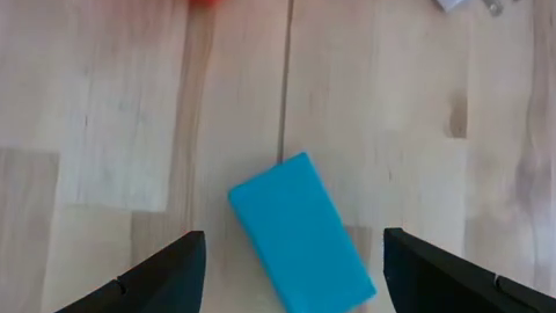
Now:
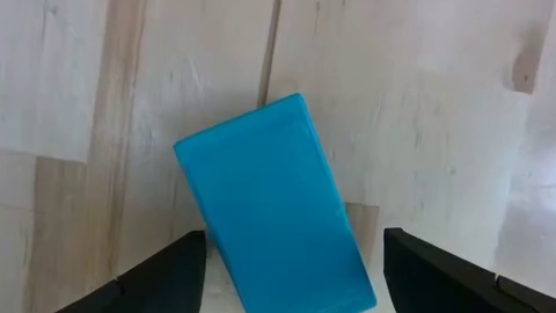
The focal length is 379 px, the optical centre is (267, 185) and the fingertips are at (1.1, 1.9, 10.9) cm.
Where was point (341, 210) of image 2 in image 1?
[344, 231]
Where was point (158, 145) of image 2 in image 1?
[213, 196]
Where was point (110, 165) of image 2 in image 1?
[181, 212]
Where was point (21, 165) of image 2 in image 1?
[122, 217]
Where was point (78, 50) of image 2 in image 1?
[158, 139]
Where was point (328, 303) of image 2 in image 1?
[342, 292]
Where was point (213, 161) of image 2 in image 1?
[255, 200]
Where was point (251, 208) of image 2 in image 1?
[283, 229]
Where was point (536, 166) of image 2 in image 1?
[481, 189]
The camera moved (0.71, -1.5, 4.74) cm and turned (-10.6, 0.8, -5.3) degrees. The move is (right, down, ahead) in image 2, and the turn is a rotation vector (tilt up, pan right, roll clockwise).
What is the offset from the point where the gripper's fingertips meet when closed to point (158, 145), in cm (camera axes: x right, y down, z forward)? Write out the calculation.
In image 1: (213, 196)
Lens distortion: small
With the camera's turn undone = (213, 196) rotated by (10.6, -0.8, 5.3) degrees = (209, 120)
Disparity in x = 209 - 158 = 51 px
Pixels from centre = 209 - 267 = -58 px
Depth = (focal length * move right - pixels from centre * move ahead) / disparity = (379 * 0.71 - (-58) * 4.74) / 51 = (269.09 - (-274.92)) / 51 = 544.01 / 51 = 10.7 cm
Right of the camera = (x - centre x) * depth / focal length = (158 - 267) * 10.7 / 379 = -3.1 cm
Down from the camera = (y - centre y) * depth / focal length = (145 - 185) * 10.7 / 379 = -1.1 cm
Offset = (right, down, depth) - fingertips = (-3.1, -1.1, 10.7) - (1.1, 1.9, 10.9) = (-4.2, -3.0, -0.2) cm
Between the fingers? no
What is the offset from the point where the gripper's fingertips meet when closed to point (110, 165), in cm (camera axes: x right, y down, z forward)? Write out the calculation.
In image 1: (181, 212)
Lens distortion: small
With the camera's turn undone = (181, 212) rotated by (10.6, -0.8, 5.3) degrees = (176, 133)
Disparity in x = 176 - 110 = 66 px
Pixels from centre = 176 - 267 = -91 px
Depth = (focal length * move right - pixels from centre * move ahead) / disparity = (379 * 0.71 - (-91) * 4.74) / 66 = (269.09 - (-431.34)) / 66 = 700.43 / 66 = 10.6 cm
Right of the camera = (x - centre x) * depth / focal length = (110 - 267) * 10.6 / 379 = -4.4 cm
Down from the camera = (y - centre y) * depth / focal length = (165 - 185) * 10.6 / 379 = -0.6 cm
Offset = (right, down, depth) - fingertips = (-4.4, -0.6, 10.6) - (1.1, 1.9, 10.9) = (-5.5, -2.5, -0.3) cm
Between the fingers? no
